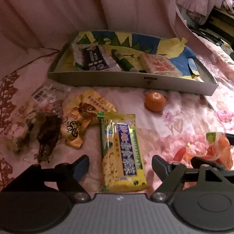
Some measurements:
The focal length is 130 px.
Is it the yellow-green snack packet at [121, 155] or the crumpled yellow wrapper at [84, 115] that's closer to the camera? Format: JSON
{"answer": "yellow-green snack packet"}
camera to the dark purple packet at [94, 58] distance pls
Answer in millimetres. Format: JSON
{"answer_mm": 254}
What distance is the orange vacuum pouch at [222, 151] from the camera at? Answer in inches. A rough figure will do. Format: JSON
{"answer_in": 5}
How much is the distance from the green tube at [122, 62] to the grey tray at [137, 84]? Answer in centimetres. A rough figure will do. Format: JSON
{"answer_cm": 7}
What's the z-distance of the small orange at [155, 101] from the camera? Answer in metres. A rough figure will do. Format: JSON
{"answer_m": 0.21}
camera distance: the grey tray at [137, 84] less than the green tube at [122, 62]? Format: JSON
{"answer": true}
